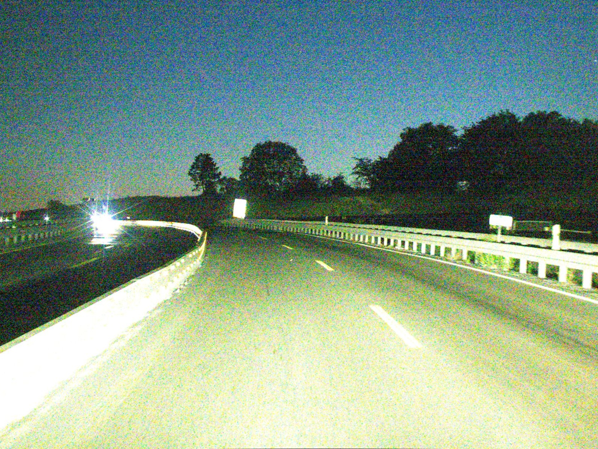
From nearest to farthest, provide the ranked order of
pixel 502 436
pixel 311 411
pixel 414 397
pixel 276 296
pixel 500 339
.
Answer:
pixel 502 436 → pixel 311 411 → pixel 414 397 → pixel 500 339 → pixel 276 296

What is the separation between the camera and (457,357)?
1306 cm

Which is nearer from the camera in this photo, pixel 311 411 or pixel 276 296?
pixel 311 411

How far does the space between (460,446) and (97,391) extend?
134 inches

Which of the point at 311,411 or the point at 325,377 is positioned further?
the point at 325,377

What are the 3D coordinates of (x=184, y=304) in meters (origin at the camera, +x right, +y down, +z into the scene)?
(-1.76, 1.22, 19.71)

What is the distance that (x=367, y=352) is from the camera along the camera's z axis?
1340cm

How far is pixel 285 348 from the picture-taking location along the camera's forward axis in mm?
13653

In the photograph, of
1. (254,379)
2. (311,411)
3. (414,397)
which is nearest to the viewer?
(311,411)

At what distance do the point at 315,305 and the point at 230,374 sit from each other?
8017mm

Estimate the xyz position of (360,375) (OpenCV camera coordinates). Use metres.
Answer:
(0.56, 1.36, 11.65)

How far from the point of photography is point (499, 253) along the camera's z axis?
34193 mm

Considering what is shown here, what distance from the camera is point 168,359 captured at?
41.5 ft

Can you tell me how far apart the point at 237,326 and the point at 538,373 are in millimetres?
5043

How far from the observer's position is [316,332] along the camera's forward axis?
50.5 ft

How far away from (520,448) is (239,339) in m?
6.68

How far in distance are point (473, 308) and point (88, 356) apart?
887 cm

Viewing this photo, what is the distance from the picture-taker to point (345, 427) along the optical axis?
29.2 ft

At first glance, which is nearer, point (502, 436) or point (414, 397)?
point (502, 436)

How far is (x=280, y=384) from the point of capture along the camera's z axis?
1091cm

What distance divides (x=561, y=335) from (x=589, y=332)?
0.60m

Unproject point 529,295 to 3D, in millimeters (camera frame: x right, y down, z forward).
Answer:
(4036, 1230, 22420)

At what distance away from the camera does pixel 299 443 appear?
8.22 m
